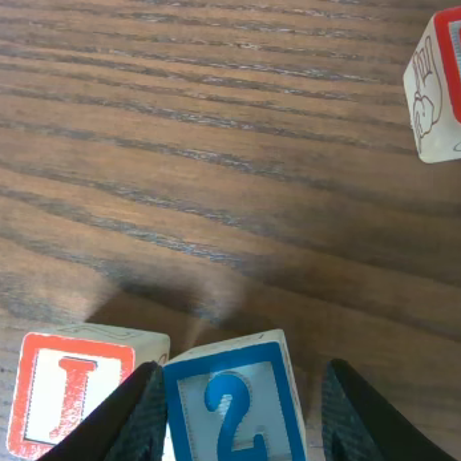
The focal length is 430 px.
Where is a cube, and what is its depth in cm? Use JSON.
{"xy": [234, 405], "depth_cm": 9.4}
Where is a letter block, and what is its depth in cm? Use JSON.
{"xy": [80, 358], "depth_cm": 10.4}
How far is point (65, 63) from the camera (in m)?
0.149
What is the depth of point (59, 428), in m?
0.102
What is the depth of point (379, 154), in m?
0.130
